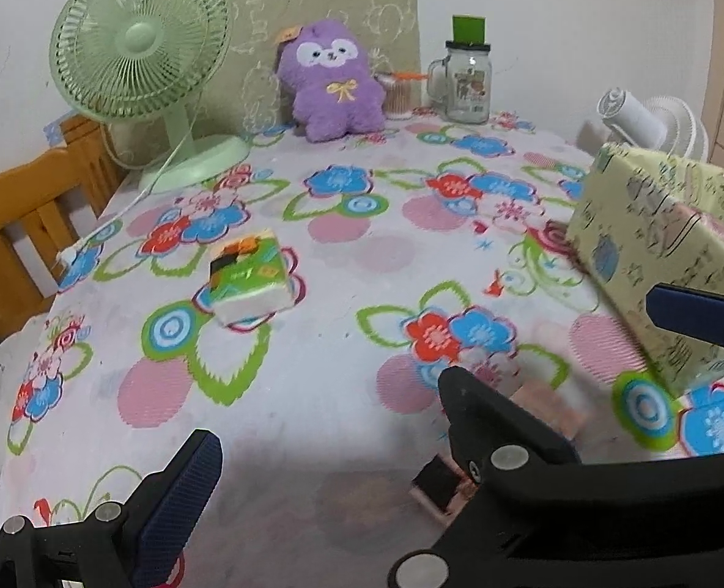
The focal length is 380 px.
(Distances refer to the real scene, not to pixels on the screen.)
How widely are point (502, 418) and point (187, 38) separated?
1.461 feet

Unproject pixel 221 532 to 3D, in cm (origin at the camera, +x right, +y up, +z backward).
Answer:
(-6.5, -10.8, -13.8)

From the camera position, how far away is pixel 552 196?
1.155ft

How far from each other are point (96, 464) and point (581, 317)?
32.0 cm

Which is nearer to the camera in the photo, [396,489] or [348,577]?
[348,577]

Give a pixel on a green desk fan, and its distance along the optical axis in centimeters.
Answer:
[143, 68], 29.9 centimeters

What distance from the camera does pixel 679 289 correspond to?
0.109 metres

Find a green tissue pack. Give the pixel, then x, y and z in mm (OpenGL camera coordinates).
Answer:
(251, 276), at (-71, 12, -235)

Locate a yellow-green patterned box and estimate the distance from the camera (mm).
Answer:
(681, 252), 152 mm

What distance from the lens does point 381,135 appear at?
51.0cm

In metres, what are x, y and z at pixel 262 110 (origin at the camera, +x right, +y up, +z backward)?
(-0.169, 0.318, -0.577)

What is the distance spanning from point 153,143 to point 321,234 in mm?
451

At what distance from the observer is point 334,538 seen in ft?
0.449

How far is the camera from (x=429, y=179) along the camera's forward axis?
0.385 m

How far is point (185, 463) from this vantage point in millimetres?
85

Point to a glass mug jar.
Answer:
(468, 81)

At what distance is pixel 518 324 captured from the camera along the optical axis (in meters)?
0.222

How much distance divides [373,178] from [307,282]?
17.9cm

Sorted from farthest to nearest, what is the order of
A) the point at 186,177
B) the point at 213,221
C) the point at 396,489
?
the point at 186,177 > the point at 213,221 > the point at 396,489

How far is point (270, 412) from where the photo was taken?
0.618ft

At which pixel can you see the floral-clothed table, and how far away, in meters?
(327,331), 0.230 meters

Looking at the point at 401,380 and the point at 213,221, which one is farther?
the point at 213,221

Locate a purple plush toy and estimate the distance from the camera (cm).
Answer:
(330,81), 46.9 cm
